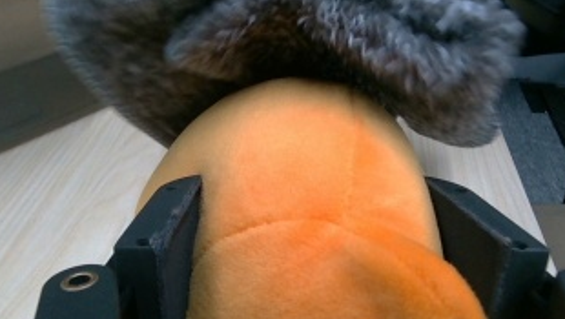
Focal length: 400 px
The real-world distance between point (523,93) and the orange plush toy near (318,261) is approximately one thousand five hundred twenty-nine millimetres.
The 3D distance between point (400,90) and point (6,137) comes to two hundred eighty-nine millimetres.
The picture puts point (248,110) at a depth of ninety-seven millimetres.
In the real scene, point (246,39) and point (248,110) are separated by twenty-six millimetres, point to point.
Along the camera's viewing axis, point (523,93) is one thousand three hundred forty-eight millimetres out.
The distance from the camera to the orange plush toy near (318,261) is sixty-nine millimetres.
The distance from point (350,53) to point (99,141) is two hundred twenty-eight millimetres.
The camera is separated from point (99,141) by two hundred eighty-one millimetres.
